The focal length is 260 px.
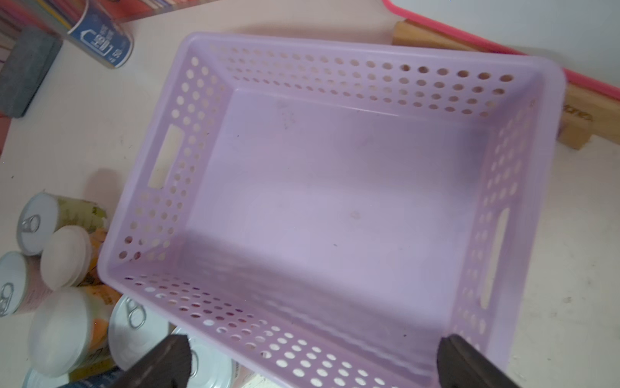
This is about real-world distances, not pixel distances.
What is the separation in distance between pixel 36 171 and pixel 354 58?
56.7 cm

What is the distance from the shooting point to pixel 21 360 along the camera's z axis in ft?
1.24

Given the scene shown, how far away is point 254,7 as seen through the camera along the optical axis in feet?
1.29

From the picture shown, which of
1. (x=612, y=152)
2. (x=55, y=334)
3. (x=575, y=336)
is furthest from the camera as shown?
(x=55, y=334)

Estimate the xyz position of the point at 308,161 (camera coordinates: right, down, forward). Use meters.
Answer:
(-0.001, -0.035, 0.306)

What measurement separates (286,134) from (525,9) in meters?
0.24

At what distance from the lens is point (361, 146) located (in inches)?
11.44

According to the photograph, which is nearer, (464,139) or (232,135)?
(464,139)

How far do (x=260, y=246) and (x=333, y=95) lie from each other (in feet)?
0.60

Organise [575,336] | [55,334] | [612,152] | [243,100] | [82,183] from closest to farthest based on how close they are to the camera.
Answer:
[575,336], [612,152], [55,334], [243,100], [82,183]

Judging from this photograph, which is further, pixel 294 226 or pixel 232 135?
pixel 232 135

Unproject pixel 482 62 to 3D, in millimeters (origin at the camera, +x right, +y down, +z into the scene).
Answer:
(127, -90, 187)

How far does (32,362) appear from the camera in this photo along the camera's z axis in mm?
254

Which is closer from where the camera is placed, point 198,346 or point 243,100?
point 198,346

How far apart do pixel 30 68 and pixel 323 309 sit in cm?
66.5

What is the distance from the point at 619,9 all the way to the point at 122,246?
1.396ft

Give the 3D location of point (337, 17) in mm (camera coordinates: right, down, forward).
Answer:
(36, -214, 342)

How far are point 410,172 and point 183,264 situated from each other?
287mm

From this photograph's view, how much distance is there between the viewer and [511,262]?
6.08 inches

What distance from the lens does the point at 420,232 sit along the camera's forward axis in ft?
0.82

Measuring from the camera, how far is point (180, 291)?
269 mm

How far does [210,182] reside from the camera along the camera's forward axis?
34.2 centimetres

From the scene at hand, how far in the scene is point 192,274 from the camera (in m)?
0.32
